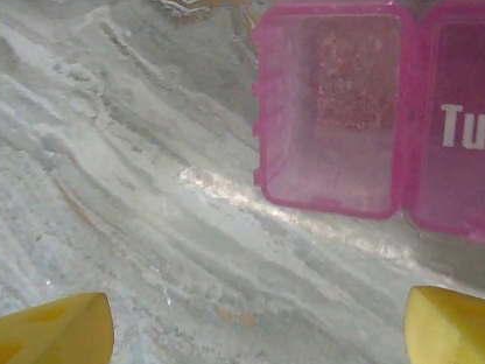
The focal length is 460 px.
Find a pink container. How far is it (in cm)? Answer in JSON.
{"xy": [463, 118], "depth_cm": 7.5}
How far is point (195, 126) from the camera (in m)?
0.120
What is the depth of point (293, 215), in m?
0.115
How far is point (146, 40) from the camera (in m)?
0.119
